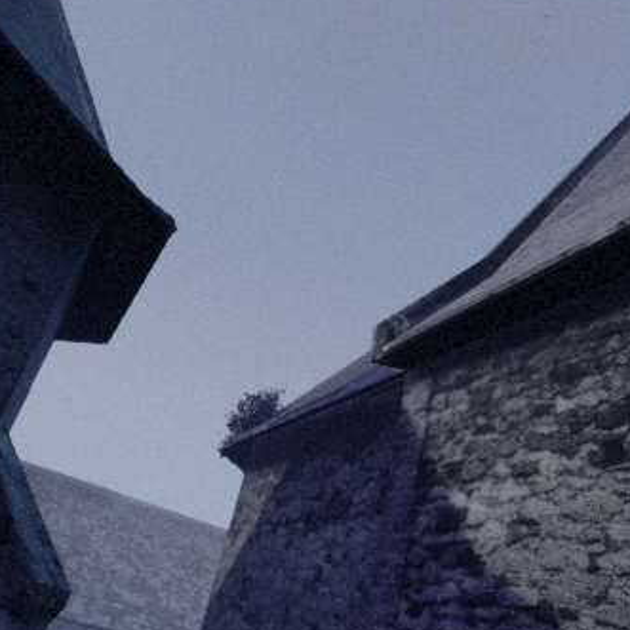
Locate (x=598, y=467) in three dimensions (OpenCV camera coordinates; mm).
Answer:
(1751, 942, 3899)

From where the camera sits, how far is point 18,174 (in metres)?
4.94

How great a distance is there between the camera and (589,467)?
396 cm

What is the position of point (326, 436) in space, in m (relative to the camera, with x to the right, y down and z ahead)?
(0.14, 1.79, 9.04)

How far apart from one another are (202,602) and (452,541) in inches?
1146

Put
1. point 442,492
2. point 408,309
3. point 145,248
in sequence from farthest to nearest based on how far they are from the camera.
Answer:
1. point 408,309
2. point 145,248
3. point 442,492

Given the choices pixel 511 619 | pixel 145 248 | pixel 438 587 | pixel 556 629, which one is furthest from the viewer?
pixel 145 248

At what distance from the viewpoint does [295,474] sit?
9.43 meters

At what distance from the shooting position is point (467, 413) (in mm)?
5269

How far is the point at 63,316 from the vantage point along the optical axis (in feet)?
25.5

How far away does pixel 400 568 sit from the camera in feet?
17.1

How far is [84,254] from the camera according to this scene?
6.11 m

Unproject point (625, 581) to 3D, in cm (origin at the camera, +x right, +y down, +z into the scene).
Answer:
(169, 145, 345)

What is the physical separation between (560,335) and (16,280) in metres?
4.34

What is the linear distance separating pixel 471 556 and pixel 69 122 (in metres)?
4.49

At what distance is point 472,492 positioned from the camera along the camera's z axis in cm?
481

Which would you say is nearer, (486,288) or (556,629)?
(556,629)

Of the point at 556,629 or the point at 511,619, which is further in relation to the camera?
the point at 511,619

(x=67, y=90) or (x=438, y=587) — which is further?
(x=67, y=90)

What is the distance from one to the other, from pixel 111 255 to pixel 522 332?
14.1 ft

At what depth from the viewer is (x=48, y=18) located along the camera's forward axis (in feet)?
22.0

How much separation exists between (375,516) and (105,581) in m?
25.7

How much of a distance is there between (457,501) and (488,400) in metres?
0.85
